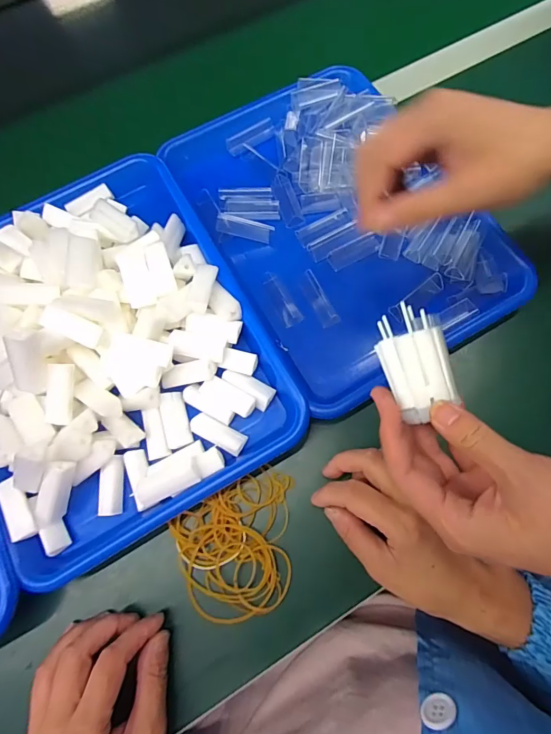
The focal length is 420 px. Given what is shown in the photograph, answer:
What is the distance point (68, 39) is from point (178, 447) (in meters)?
1.47

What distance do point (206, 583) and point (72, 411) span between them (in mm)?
169

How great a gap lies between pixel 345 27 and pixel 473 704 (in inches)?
31.88

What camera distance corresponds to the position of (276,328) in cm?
38.1

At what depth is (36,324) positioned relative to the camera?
13.04 inches

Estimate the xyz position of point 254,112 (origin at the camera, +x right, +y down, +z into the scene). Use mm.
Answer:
(-22, -273, 431)

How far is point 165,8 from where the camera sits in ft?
4.76

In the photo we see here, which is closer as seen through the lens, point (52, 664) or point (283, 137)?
point (52, 664)

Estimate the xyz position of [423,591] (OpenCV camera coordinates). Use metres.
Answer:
(0.099, 0.149, 0.281)

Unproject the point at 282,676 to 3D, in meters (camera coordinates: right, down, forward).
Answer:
(0.007, 0.263, 0.373)

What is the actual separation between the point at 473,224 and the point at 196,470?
32.4cm

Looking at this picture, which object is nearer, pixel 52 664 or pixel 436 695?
pixel 436 695

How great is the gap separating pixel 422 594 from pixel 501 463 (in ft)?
0.41

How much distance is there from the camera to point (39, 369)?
0.33m

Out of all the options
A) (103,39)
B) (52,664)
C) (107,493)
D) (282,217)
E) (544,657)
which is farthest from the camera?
(103,39)

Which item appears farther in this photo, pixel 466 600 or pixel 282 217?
pixel 282 217

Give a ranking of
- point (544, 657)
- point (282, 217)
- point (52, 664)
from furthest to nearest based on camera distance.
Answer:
point (282, 217) > point (52, 664) > point (544, 657)

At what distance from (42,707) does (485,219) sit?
1.612 feet

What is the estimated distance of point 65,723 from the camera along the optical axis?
27.1cm

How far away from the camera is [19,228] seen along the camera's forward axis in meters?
0.39

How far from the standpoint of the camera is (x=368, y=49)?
62.2cm

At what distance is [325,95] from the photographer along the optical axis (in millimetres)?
424

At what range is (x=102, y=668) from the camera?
28.6 centimetres
